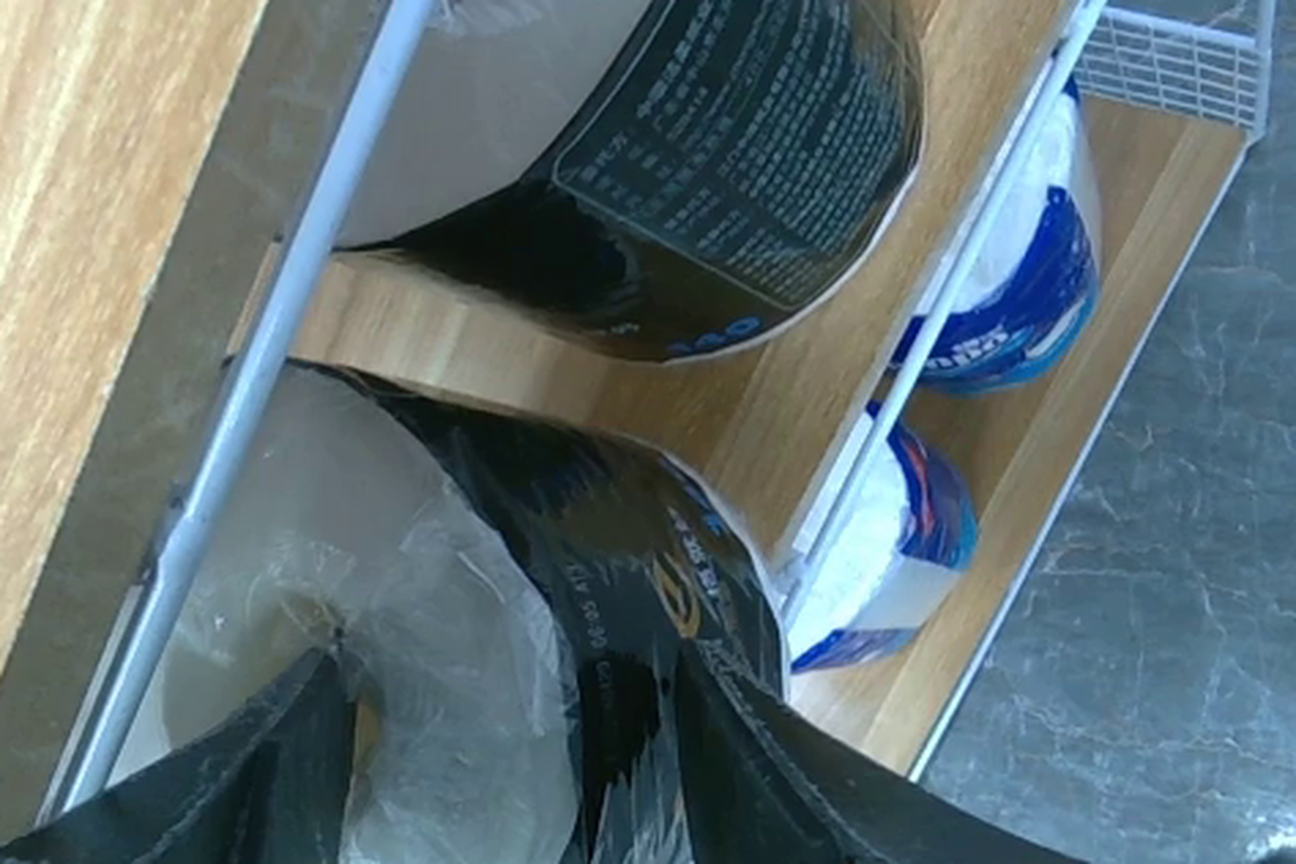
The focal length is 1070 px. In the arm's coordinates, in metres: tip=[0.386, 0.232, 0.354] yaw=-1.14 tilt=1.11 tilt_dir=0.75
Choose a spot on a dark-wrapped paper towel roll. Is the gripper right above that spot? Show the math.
Dark-wrapped paper towel roll: pixel (534, 756)
Spot straight below the gripper: (513, 660)
Error right in the picture ≈ 0.015 m
Error up in the picture ≈ -0.011 m
Picture right, in the arm's axes = (cos(yaw), sin(yaw)) = (cos(-1.14), sin(-1.14)) = (0.418, -0.909)
Picture up, in the arm's axes = (-sin(yaw), cos(yaw)) = (0.909, 0.418)
Move = error right × picture right + error up × picture up = 0.015 × (0.418, -0.909) + (-0.011) × (0.909, 0.418) = (-0.004, -0.018) m
Goal = tip + move = (0.386, 0.232) + (-0.004, -0.018) = (0.382, 0.214) m
Length of the move = √((-0.004)² + (-0.018)²) = 0.018 m
Lined up (within 0.02 m)? 0.018 < 0.02, so yes
